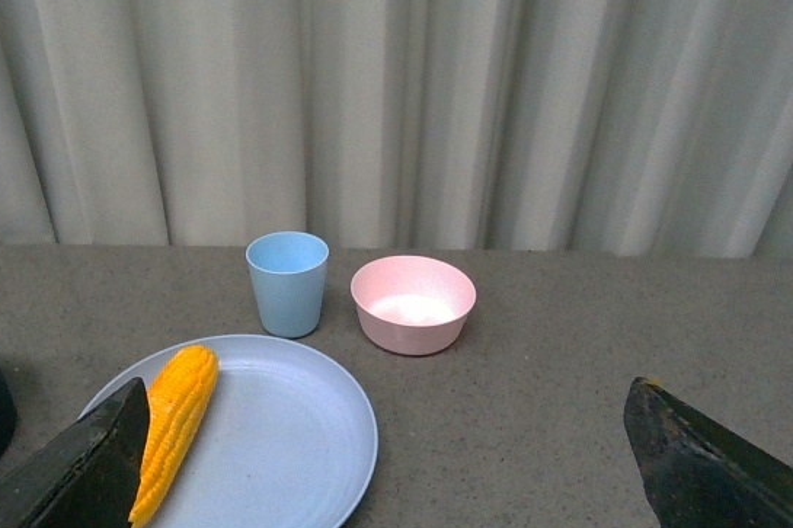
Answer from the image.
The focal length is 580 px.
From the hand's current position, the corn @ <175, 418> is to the left.
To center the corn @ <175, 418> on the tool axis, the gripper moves 4.6in to the left and 9.2in down.
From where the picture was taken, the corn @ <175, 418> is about 16.2in away.
